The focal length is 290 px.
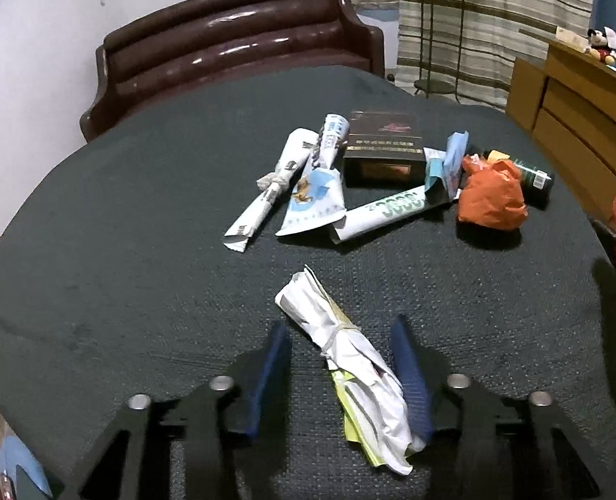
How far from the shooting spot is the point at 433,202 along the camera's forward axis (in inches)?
5.93

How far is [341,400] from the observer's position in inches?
3.55

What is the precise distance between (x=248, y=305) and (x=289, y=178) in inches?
3.45

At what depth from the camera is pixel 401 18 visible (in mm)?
1528

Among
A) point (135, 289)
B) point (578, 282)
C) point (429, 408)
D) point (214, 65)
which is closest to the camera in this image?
point (429, 408)

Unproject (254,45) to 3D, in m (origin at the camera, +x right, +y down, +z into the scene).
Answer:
(-0.401, -1.369, 1.562)

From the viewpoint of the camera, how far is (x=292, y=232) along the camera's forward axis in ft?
0.502

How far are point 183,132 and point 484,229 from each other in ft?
1.082

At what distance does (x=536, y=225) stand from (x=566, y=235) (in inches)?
0.96

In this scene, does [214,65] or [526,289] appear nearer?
[526,289]

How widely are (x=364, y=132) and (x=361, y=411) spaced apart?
17.4 centimetres

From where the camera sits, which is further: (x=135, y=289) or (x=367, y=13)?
(x=367, y=13)

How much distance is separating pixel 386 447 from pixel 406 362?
31mm

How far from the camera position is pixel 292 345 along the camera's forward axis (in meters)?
0.111

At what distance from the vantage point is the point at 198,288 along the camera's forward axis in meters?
0.148

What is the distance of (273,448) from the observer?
8.6 cm

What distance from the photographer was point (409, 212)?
5.89 inches

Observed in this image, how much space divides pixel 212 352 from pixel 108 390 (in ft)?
0.226

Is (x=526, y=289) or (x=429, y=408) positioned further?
(x=526, y=289)

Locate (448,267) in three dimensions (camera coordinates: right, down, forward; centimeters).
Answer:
(6.9, 0.9, 13.1)

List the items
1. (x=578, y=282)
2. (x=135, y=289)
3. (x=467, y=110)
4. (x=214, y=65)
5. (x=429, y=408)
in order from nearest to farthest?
(x=429, y=408) < (x=578, y=282) < (x=135, y=289) < (x=467, y=110) < (x=214, y=65)

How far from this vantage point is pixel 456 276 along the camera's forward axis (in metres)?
0.127

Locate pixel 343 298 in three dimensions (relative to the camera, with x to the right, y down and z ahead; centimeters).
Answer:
(1.6, 2.2, 13.0)
